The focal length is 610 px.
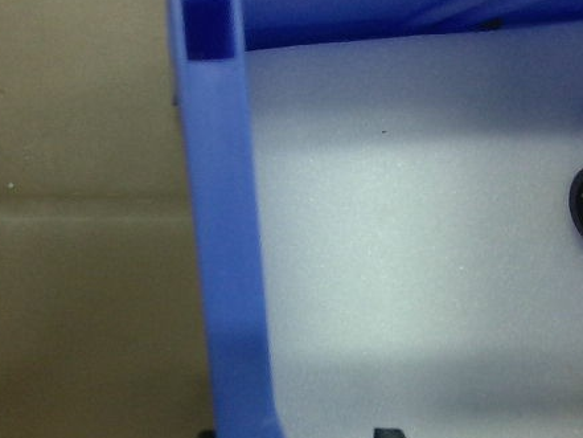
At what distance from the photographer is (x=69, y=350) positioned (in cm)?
24.2

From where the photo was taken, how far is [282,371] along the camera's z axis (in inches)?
9.40

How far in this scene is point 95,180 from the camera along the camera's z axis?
0.782 ft

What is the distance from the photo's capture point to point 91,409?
0.245 m

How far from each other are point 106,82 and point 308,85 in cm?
7.8

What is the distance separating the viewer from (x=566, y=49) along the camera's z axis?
0.784ft

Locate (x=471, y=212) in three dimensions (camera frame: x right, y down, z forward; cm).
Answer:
(6.9, -0.2, 24.0)

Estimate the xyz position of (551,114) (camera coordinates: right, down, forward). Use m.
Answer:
(0.099, -0.040, 0.240)

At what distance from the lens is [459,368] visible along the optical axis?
0.811ft

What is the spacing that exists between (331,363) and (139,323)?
0.079 meters

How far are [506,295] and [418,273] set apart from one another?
3.7 cm

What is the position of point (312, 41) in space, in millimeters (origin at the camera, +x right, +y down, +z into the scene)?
(8, -65, 228)

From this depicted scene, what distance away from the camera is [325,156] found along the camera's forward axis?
0.231 meters

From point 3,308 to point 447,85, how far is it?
194mm

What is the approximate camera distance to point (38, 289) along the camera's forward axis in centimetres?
24.0

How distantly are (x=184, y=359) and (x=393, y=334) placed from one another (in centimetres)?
8.5

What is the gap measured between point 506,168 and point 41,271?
0.187 m

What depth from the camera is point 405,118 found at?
0.766ft
